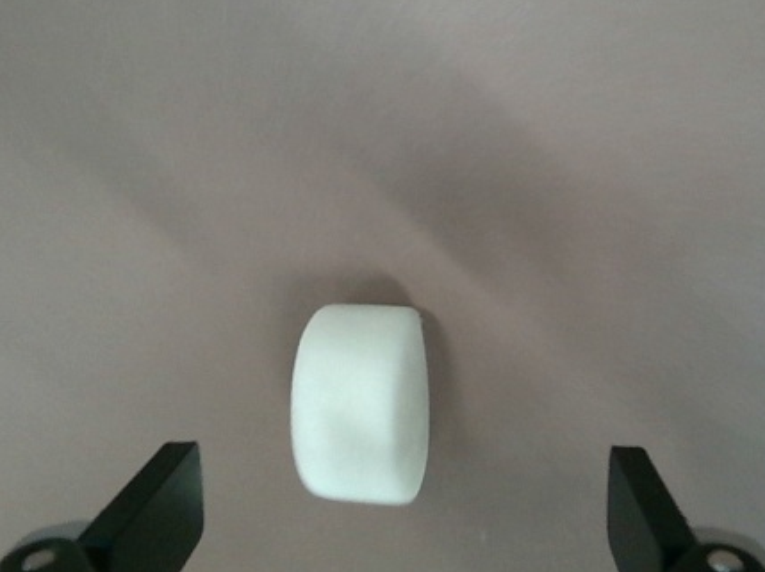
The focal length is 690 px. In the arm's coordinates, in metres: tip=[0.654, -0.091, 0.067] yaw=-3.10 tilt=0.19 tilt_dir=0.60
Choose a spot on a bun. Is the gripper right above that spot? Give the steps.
Bun: at (359, 401)
Spot straight below the gripper: (450, 369)
Error right in the picture ≈ -0.019 m
Error up in the picture ≈ 0.007 m, ignoring height (the point only appears below the landing spot because of the viewpoint)
Picture right, in the arm's axes = (cos(yaw), sin(yaw)) = (cos(-3.10), sin(-3.10)) = (-0.999, -0.042)
Picture up, in the arm's axes = (-sin(yaw), cos(yaw)) = (0.042, -0.999)
Move = error right × picture right + error up × picture up = -0.019 × (-0.999, -0.042) + 0.007 × (0.042, -0.999) = (0.019, -0.006) m
Goal = tip + move = (0.654, -0.091) + (0.019, -0.006) = (0.673, -0.097) m
Length of the move = √(0.019² + (-0.006)²) = 0.01992 m
Lined up (within 0.02 m)? 0.01992 < 0.02, so yes
